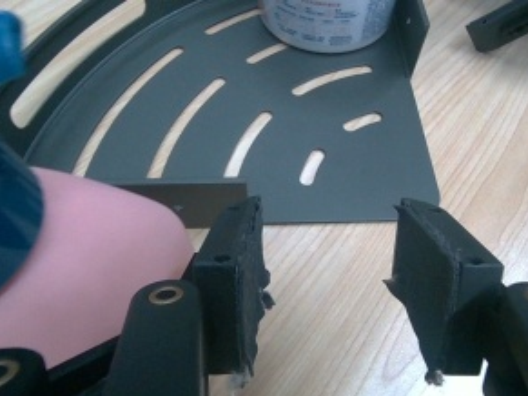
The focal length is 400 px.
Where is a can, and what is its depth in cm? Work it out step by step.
Pixel: (327, 24)
Edges: (265, 27), (387, 27)
Size in pixels = 387 - 265 = 122 px
Physical size ~ 7.9 cm
Depth = focal length * physical size / size in pixels = 400 * 7.9 / 122 = 25.9 cm
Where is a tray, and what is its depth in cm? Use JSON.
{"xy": [345, 173], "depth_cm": 21.4}
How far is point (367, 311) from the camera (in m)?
0.18
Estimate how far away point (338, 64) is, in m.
0.25
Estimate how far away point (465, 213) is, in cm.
20.6
